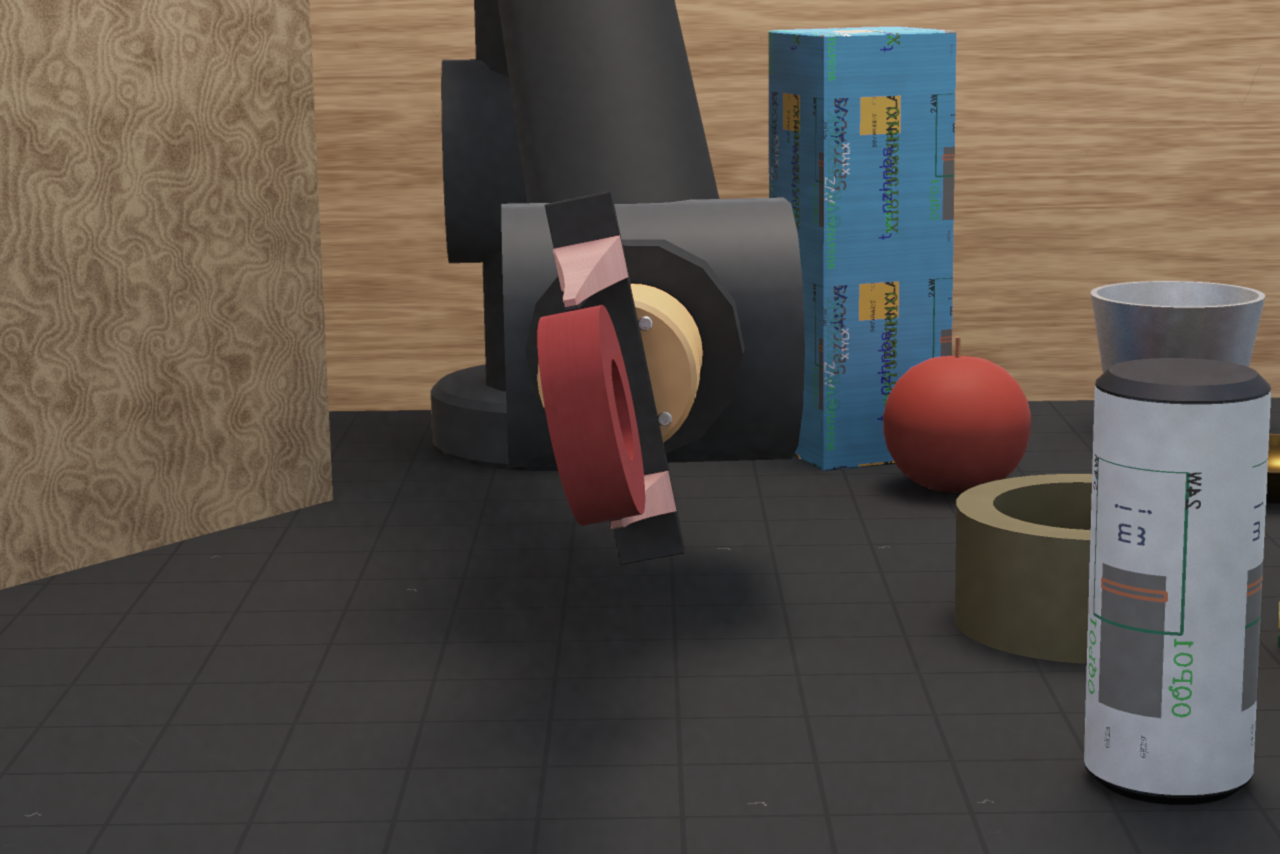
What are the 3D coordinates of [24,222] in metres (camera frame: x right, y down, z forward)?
(-0.260, -0.086, 0.933)

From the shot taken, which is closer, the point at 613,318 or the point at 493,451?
the point at 613,318

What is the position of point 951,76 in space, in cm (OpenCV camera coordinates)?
(15.7, -17.7, 111.4)

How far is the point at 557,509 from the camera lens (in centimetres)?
106.6

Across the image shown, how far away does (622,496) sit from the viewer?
664mm

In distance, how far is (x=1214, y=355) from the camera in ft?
3.786

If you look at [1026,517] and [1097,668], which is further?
[1026,517]

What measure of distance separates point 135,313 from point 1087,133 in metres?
0.794

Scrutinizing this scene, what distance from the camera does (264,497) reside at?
1.057 metres

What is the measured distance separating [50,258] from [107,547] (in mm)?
134

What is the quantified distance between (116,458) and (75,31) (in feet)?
0.617

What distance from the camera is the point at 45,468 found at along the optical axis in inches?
37.67

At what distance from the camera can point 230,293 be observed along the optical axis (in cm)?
102.5

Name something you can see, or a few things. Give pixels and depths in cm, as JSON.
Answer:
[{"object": "can", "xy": [1176, 578], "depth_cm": 67.2}]

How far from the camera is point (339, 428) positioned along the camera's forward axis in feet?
4.115

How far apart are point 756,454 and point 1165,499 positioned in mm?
260

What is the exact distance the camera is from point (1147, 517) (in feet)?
2.205

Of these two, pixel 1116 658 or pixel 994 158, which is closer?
pixel 1116 658
